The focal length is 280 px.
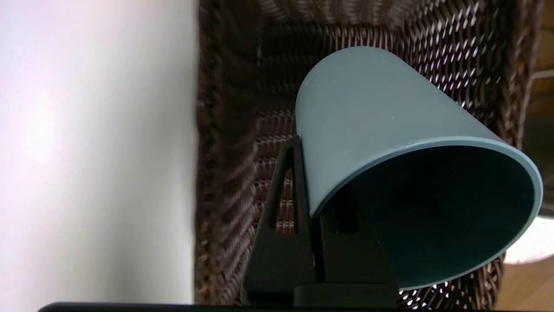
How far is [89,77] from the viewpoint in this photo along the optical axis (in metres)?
0.25

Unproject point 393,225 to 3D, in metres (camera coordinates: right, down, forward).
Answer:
(0.053, 0.030, 0.130)

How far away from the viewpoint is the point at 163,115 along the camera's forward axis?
0.854 ft

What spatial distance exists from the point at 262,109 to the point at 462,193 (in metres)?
0.18

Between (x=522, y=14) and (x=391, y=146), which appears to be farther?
(x=522, y=14)

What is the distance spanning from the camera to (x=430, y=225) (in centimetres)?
12.1

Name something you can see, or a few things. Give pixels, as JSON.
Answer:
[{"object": "cup", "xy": [368, 117]}, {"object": "basket", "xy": [229, 129]}]

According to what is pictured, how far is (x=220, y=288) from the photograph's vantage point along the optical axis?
18.4 cm

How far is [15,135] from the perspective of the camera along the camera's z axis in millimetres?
250

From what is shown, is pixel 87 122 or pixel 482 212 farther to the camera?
pixel 87 122

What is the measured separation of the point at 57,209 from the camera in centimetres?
26.2

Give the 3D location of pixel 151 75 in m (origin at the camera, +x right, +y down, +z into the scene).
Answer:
(-0.116, -0.077, 0.255)

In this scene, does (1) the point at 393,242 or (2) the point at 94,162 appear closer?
(1) the point at 393,242

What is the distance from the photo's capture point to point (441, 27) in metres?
0.22

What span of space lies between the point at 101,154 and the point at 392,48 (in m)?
0.29

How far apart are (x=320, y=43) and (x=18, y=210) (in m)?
0.32

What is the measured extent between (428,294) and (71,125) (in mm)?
338

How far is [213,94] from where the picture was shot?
162mm
